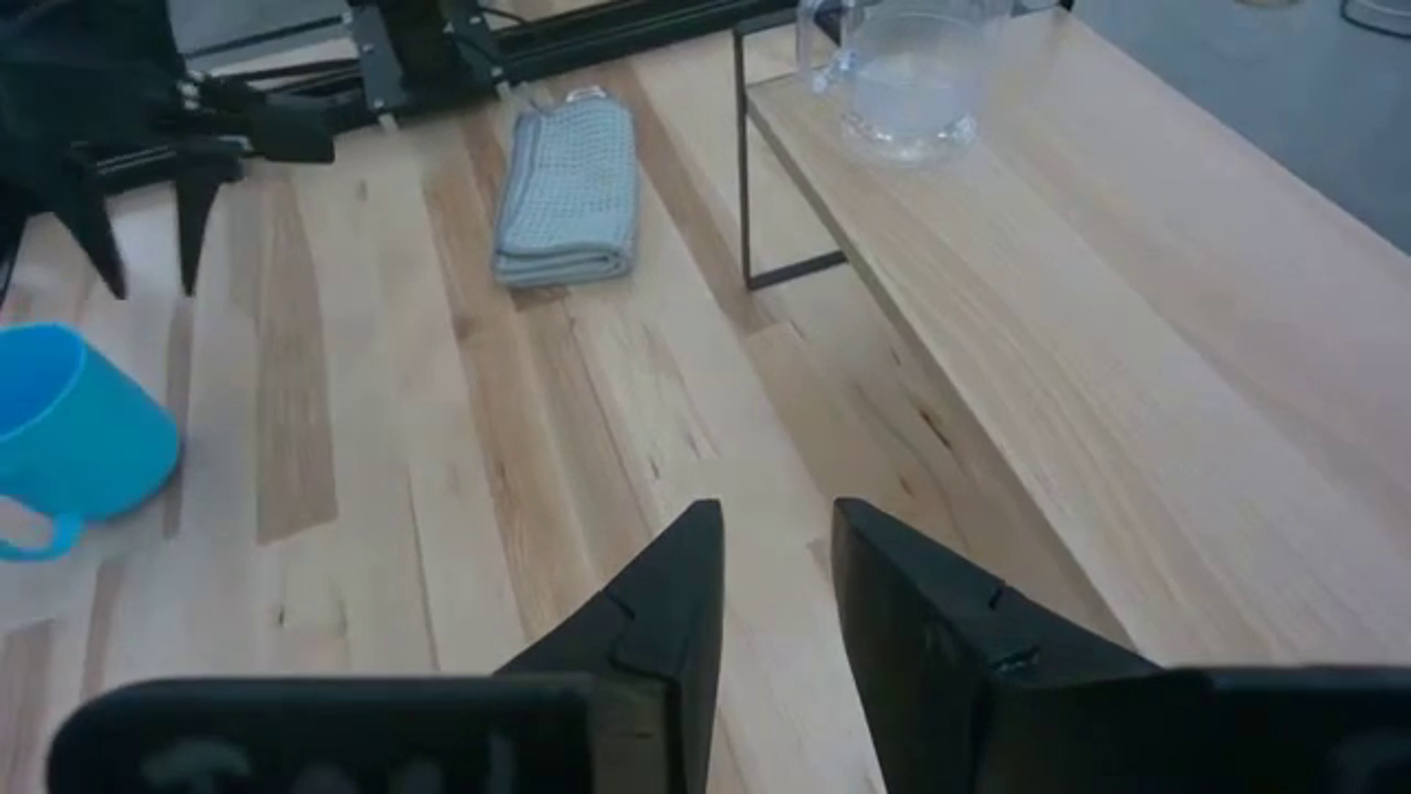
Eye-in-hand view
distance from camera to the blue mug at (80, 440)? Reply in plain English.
From the lens, the blue mug at (80, 440) is about 37.7 cm away.

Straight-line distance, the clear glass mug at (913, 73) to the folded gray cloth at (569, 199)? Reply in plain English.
The 3D distance between the clear glass mug at (913, 73) and the folded gray cloth at (569, 199) comes to 28.1 cm.

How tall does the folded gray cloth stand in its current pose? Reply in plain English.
In this pose, the height of the folded gray cloth is 2.8 cm.

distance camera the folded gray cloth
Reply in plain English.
Seen from the camera, the folded gray cloth lies at a depth of 53.4 cm.

